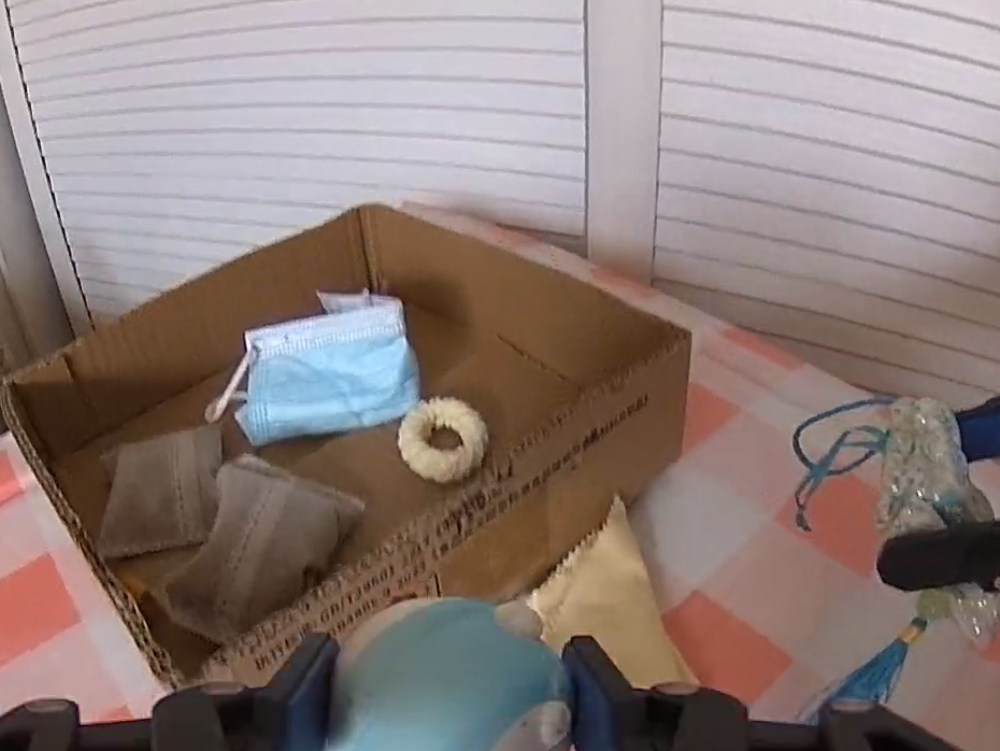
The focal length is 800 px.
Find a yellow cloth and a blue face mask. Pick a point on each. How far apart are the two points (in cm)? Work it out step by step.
Yellow cloth: at (601, 592), depth ≈ 31.9 cm
Blue face mask: at (332, 373), depth ≈ 39.1 cm
Gap in the image plane ≈ 15.3 cm
Depth gap = 39.1 - 31.9 = 7.2 cm
Straight-line distance = √(gap in the image plane² + depth gap²) = √(15.3² + 7.2²) = 16.9 cm
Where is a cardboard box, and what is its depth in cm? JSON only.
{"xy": [129, 383], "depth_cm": 42.7}
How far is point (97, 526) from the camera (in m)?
0.37
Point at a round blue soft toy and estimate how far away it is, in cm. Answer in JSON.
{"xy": [452, 698], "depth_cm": 12.1}
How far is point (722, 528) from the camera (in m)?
0.35
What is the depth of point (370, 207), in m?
0.48
